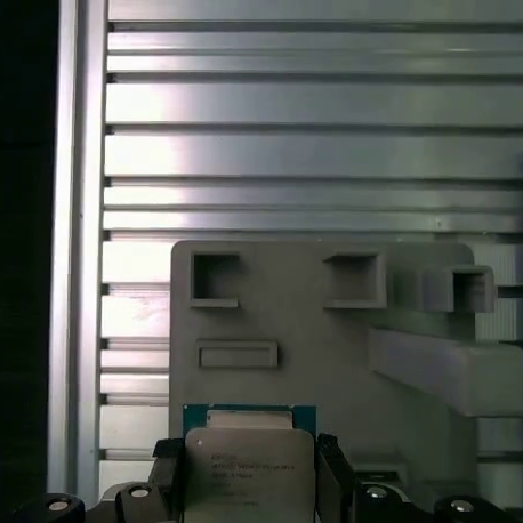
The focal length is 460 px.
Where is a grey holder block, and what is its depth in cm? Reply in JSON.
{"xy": [480, 379], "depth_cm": 18.2}
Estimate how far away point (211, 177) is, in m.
0.336
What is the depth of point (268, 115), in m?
0.337
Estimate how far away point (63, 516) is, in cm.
10.0
